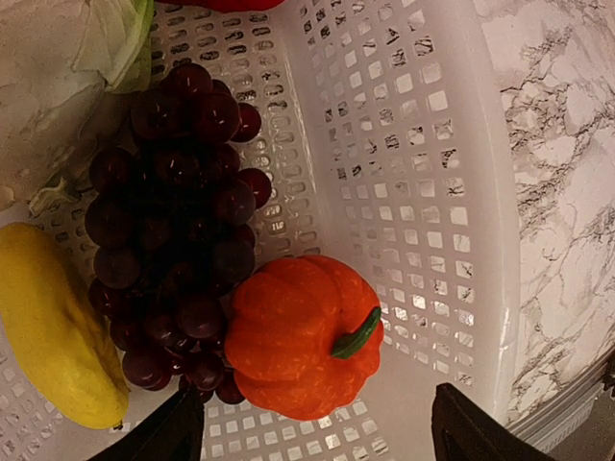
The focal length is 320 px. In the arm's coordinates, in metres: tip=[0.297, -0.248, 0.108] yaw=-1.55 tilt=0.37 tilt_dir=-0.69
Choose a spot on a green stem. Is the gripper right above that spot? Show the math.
Green stem: at (349, 345)
Where the gripper would land: (299, 363)
Error right in the image ~ 0.021 m
Error up in the image ~ 0.003 m
Image right, in the arm's axes = (cos(yaw), sin(yaw)) = (cos(-1.55), sin(-1.55)) = (0.021, -1.000)
Image up, in the arm's axes = (-sin(yaw), cos(yaw)) = (1.000, 0.021)
Move = error right * image right + error up * image up = 0.021 * (0.021, -1.000) + 0.003 * (1.000, 0.021) = (0.003, -0.021) m
Goal = tip + move = (0.297, -0.248) + (0.003, -0.021) = (0.300, -0.269) m
Distance to move = sqrt(0.003**2 + (-0.021)**2) = 0.021 m
Lined up (within 0.02 m)? 0.021 >= 0.02, so no
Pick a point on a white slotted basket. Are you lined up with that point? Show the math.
White slotted basket: at (381, 144)
Where the gripper would land: (299, 363)
Error right in the image ~ 0.042 m
Error up in the image ~ 0.084 m
Image right, in the arm's axes = (cos(yaw), sin(yaw)) = (cos(-1.55), sin(-1.55)) = (0.021, -1.000)
Image up, in the arm's axes = (-sin(yaw), cos(yaw)) = (1.000, 0.021)
Move = error right * image right + error up * image up = 0.042 * (0.021, -1.000) + 0.084 * (1.000, 0.021) = (0.085, -0.040) m
Goal = tip + move = (0.297, -0.248) + (0.085, -0.040) = (0.382, -0.288) m
Distance to move = sqrt(0.085**2 + (-0.040)**2) = 0.094 m
Lined up (within 0.02 m)? 0.094 >= 0.02, so no
